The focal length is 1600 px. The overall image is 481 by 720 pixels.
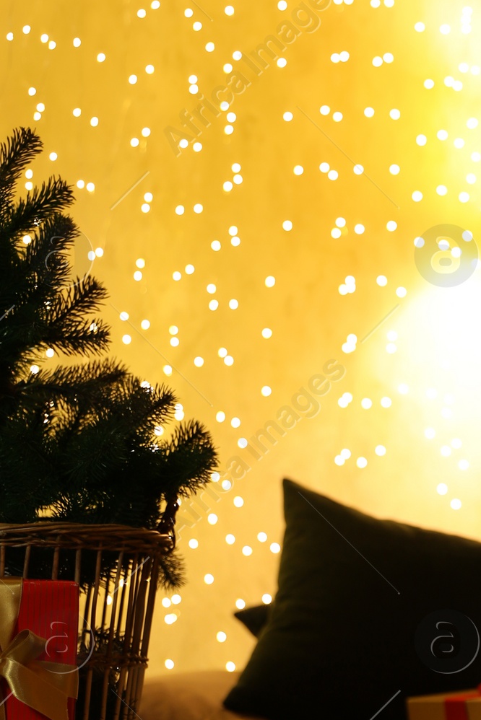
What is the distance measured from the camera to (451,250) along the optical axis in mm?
3872

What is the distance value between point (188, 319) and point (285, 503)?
0.60 meters

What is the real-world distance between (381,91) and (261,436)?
0.91m

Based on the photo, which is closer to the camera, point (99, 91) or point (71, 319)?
point (71, 319)

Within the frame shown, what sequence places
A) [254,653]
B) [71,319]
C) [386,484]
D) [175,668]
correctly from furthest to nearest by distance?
[386,484], [175,668], [254,653], [71,319]

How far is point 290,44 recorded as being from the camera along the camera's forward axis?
340cm

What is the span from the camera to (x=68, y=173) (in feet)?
9.63

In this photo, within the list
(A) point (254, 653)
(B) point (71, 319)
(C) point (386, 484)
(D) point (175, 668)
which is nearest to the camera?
(B) point (71, 319)

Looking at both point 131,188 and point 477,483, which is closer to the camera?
point 131,188

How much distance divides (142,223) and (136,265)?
0.28ft

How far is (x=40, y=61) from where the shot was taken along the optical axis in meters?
2.91

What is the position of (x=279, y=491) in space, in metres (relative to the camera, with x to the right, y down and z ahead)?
(0.08, 0.27, 3.30)

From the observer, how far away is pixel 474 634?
7.97ft

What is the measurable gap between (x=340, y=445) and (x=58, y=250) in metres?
1.91

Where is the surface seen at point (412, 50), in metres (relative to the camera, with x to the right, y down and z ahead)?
(0.40, -0.72, 3.77)

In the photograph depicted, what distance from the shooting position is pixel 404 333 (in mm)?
3680

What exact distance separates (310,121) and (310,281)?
0.34 metres

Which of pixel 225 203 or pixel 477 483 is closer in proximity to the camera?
pixel 225 203

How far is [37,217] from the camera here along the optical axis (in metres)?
1.64

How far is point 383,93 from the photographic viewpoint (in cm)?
367

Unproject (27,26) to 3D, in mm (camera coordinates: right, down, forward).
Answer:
(-381, -597, 2902)

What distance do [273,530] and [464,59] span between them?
1.41 meters

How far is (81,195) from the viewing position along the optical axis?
295 centimetres
